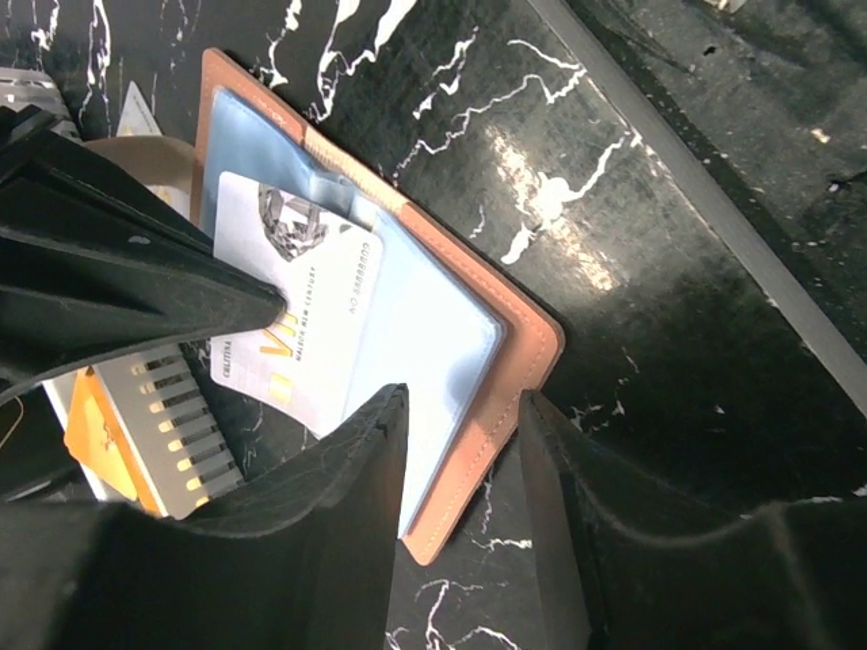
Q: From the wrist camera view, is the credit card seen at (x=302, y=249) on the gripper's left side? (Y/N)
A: Y.
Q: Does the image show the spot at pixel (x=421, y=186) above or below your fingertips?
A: Above.
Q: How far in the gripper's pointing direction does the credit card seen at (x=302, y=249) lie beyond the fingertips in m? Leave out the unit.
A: 0.049
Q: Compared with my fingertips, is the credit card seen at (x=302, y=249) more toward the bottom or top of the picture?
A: Top.
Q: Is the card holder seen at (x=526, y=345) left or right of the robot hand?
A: right
